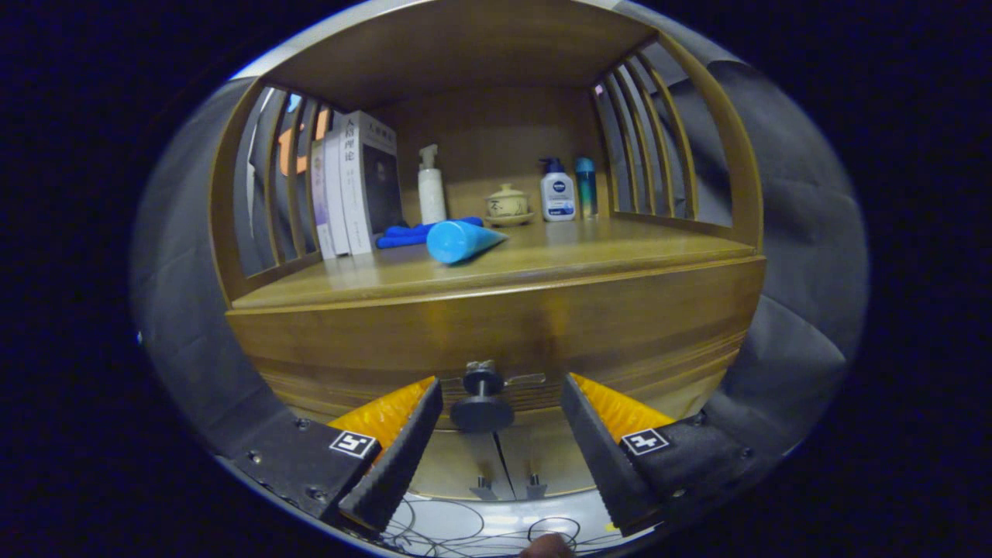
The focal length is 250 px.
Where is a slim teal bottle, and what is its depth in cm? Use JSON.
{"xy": [586, 186], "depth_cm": 41.7}
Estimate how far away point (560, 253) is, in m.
0.17
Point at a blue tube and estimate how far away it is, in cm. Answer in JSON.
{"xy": [462, 238], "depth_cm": 15.3}
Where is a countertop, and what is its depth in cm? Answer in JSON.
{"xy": [620, 260], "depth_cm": 13.6}
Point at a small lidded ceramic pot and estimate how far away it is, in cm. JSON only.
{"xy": [508, 202], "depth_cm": 37.2}
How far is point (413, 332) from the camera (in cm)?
13.7
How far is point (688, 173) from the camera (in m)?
0.20
